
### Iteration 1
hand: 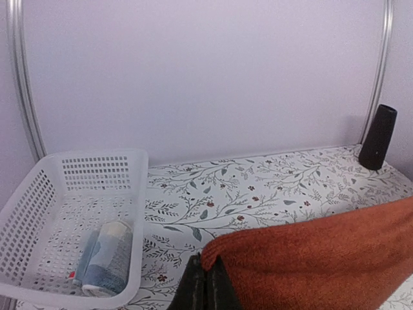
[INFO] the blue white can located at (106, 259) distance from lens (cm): 26.8
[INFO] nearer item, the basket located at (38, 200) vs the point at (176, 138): basket located at (38, 200)

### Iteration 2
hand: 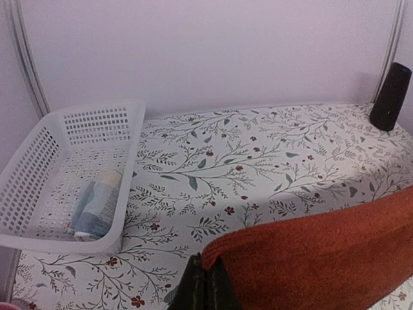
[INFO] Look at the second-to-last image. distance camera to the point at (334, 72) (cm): 61.5
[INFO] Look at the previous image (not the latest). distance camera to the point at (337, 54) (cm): 58.6
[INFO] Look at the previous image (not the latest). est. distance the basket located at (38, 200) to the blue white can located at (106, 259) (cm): 23.1
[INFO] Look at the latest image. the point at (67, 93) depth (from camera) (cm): 50.4
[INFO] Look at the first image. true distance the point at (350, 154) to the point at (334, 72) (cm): 30.0
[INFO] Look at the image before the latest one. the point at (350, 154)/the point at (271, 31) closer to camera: point at (271, 31)
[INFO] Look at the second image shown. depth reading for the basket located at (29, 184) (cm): 33.8
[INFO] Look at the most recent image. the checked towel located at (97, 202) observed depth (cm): 29.8
